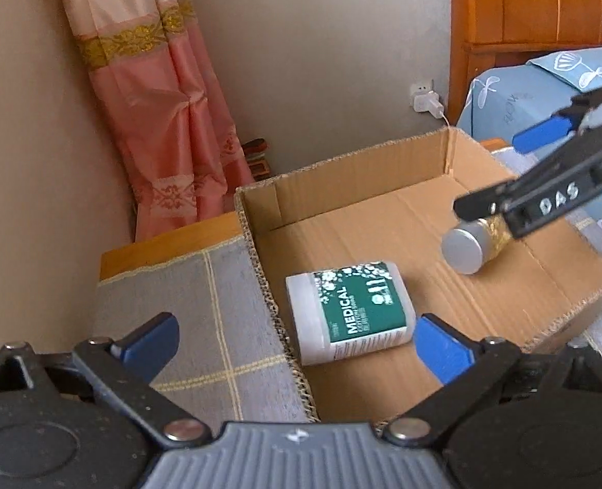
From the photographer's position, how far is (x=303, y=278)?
0.914ft

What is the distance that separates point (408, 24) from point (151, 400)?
1.161 metres

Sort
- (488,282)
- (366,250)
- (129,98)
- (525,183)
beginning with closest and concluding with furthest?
(525,183) → (488,282) → (366,250) → (129,98)

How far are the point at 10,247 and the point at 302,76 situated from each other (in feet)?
2.922

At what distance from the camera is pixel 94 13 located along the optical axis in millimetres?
464

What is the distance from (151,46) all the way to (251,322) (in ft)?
1.604

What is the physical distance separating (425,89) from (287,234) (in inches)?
37.94

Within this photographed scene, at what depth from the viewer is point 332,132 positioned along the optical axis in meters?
1.151

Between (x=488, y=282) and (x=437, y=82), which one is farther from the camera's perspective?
(x=437, y=82)

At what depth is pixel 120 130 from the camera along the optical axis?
0.665m

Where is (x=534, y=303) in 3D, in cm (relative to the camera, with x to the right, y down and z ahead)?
(20.0, 5.2, 28.3)

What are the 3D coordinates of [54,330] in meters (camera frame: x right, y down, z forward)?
(-0.268, 0.097, 0.350)

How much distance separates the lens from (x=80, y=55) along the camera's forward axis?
0.566 metres

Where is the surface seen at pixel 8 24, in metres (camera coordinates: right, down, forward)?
(-0.373, -0.273, 0.319)

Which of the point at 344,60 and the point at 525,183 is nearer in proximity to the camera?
the point at 525,183

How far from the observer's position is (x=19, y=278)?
0.310m

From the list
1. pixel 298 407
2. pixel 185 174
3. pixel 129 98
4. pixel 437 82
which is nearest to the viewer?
pixel 298 407

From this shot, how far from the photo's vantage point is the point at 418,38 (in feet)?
3.252

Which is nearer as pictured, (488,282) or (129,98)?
(488,282)

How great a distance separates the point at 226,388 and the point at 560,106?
0.933 meters

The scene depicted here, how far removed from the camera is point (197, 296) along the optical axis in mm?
359

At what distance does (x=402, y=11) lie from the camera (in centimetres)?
92.3

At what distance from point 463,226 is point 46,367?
28.8 centimetres
